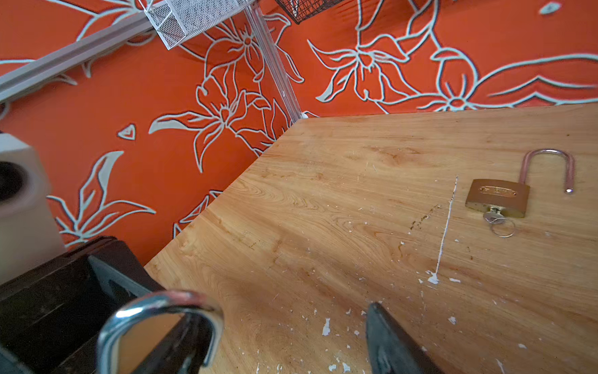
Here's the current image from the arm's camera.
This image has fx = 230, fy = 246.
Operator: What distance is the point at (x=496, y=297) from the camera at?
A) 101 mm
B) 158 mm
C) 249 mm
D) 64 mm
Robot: C
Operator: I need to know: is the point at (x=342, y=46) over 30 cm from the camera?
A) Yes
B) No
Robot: A
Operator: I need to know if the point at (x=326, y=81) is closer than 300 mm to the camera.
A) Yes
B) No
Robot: B
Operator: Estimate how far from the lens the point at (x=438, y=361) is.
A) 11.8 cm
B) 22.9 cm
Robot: B
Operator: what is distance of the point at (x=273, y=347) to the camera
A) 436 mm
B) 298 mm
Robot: B
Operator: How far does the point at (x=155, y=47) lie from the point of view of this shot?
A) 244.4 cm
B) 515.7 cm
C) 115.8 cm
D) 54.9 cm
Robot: D
